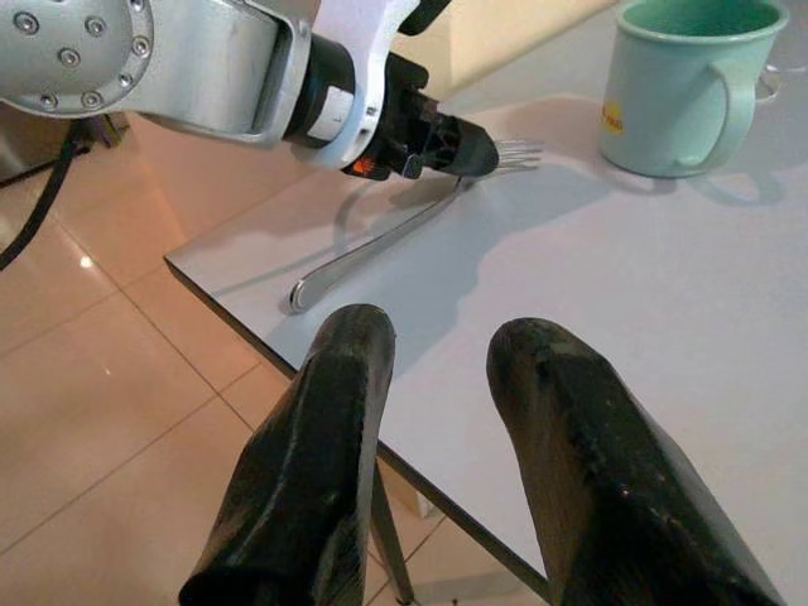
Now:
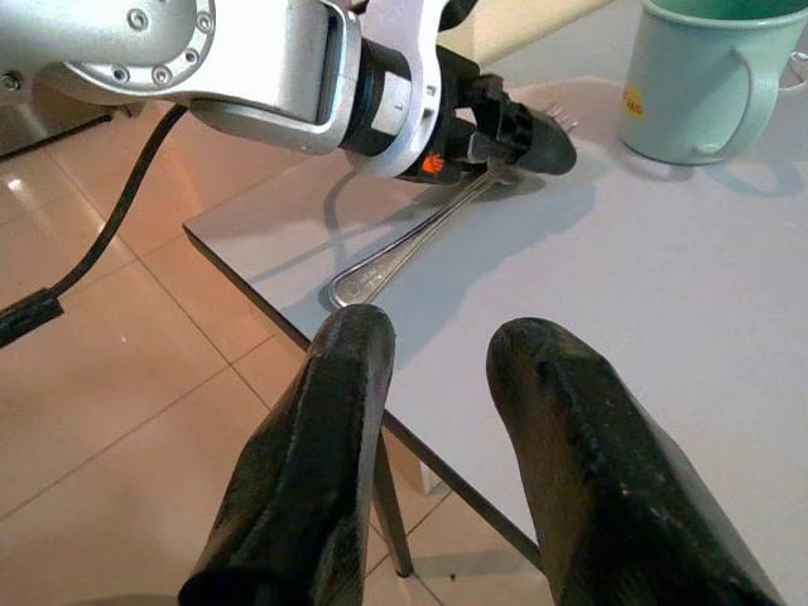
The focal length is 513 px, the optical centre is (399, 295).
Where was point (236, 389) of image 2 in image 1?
[225, 419]
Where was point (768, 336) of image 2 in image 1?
[763, 347]
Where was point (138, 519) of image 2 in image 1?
[125, 560]
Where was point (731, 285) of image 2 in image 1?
[722, 297]
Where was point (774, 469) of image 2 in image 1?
[781, 484]
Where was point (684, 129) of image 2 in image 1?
[665, 143]
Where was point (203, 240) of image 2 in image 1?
[185, 271]
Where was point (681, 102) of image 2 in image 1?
[660, 117]
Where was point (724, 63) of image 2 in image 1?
[700, 78]
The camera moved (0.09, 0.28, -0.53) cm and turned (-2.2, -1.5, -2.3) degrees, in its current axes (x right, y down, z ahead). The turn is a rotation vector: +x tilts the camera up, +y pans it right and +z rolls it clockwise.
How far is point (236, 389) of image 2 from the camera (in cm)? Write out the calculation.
In image 1: (225, 419)
Lens distortion: small
Corrected for the turn = (225, 419) rotated by (2.2, 1.5, 2.3) degrees = (237, 391)
Shift in y = 391 - 389 = 2 px, too small to triangulate
Estimated depth ≈ 104.2 cm
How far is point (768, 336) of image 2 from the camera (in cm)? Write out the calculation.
In image 1: (763, 347)
Lens distortion: small
Corrected for the turn = (763, 347) rotated by (2.2, 1.5, 2.3) degrees = (780, 343)
Shift in x = 780 - 768 = 12 px
Pixels from centre = 780 - 399 = 381 px
Depth = (focal length · move right - pixels from centre · move ahead) / shift = (513 · 0.09 - 381 · (-0.53)) / 12 = (46.17 - (-201.93)) / 12 = 248.1 / 12 = 20.7 cm
